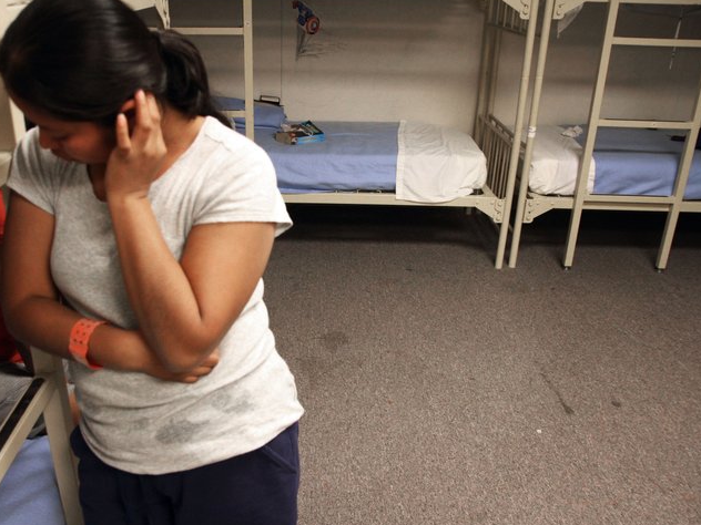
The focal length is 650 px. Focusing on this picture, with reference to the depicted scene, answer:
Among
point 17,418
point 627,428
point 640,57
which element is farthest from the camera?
point 640,57

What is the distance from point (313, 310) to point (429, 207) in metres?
1.48

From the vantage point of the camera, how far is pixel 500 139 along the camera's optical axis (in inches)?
133

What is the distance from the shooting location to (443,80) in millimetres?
3830

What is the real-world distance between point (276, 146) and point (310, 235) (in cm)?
58

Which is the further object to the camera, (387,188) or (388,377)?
(387,188)

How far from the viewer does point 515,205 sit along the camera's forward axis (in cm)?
378

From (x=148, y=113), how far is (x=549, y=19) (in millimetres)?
2509

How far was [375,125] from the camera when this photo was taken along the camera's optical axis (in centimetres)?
364

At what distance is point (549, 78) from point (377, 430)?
2.65 metres

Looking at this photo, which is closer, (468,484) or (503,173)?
(468,484)

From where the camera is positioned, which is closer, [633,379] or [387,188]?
[633,379]

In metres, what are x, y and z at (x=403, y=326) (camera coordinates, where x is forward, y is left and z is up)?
(2.64, -0.21, -0.26)

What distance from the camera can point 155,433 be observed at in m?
0.89

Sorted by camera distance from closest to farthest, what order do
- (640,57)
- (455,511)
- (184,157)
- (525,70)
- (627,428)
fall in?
(184,157) → (455,511) → (627,428) → (525,70) → (640,57)

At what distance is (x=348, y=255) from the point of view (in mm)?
3268

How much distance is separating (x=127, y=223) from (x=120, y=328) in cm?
17

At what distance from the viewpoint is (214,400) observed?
2.95ft

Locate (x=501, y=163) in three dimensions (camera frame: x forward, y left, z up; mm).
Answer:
(3429, -785, 516)

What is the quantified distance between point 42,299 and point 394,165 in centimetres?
229

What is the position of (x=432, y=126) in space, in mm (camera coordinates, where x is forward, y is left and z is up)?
(3599, -445, 745)

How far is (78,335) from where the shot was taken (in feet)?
2.76

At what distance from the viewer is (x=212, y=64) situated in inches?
146
